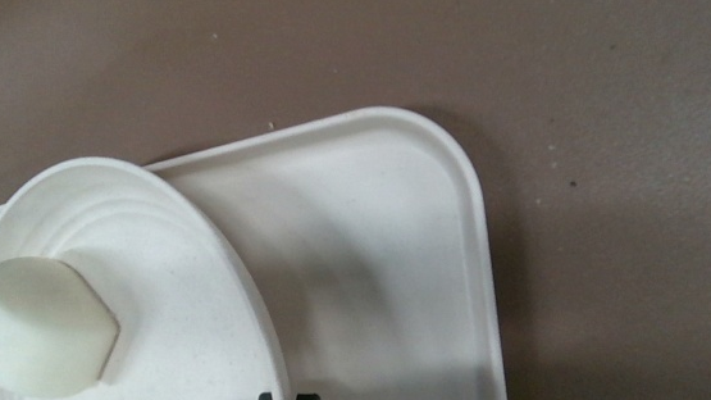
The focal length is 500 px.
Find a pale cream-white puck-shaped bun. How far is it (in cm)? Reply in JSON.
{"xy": [41, 335], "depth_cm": 18.4}
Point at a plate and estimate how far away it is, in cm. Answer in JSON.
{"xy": [195, 354], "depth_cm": 18.7}
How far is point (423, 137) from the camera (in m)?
0.16
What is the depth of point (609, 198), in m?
0.14
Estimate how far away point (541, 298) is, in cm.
15.0
